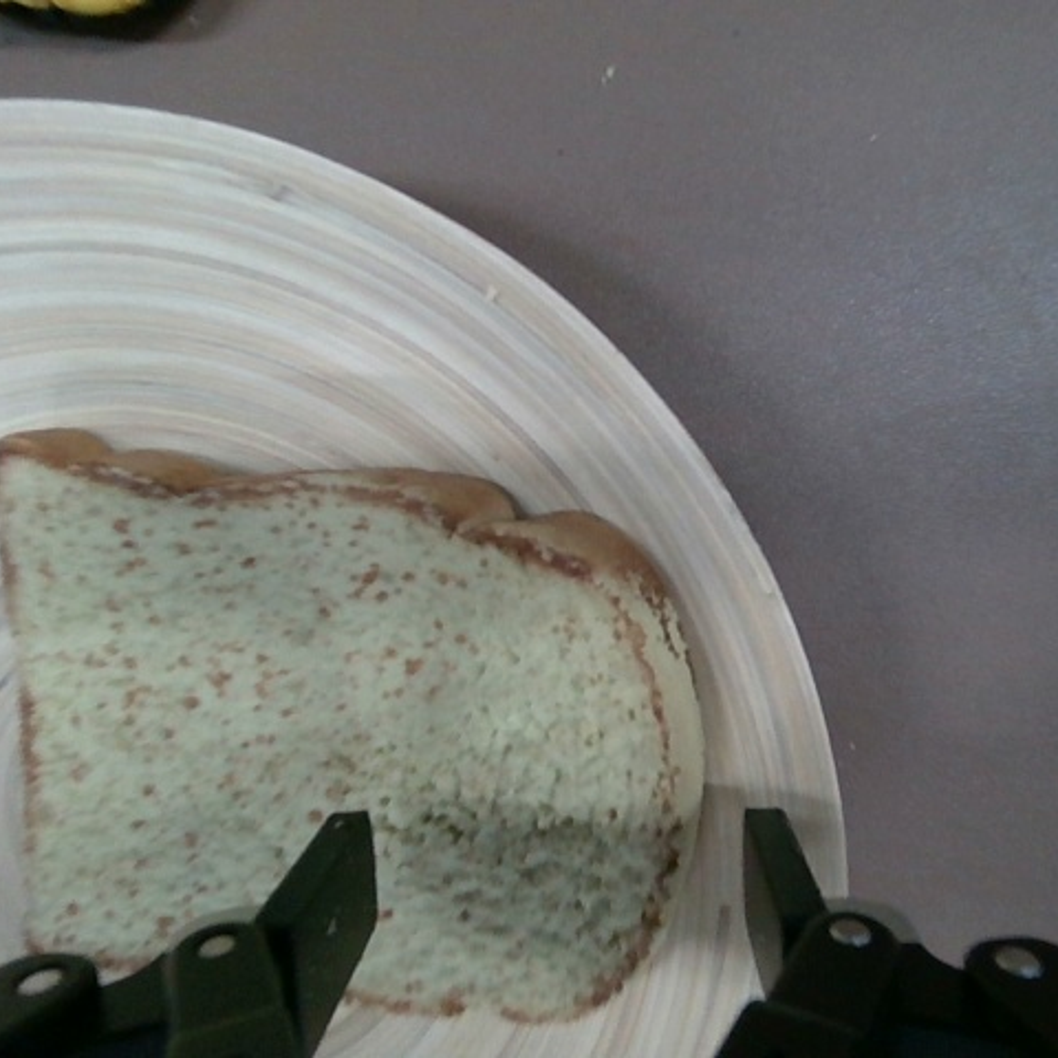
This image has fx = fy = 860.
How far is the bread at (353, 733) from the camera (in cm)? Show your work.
Actual span ~ 13.6 cm
Endpoints: (22, 695), (702, 774)
Span in pixels = sqrt((702 - 22)**2 + (774 - 695)**2) = 685 px
Depth = focal length * actual span / span in pixels = 860 * 13.6 / 685 = 17.1 cm
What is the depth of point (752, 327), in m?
0.19
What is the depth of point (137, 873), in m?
0.17
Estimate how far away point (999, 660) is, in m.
0.19
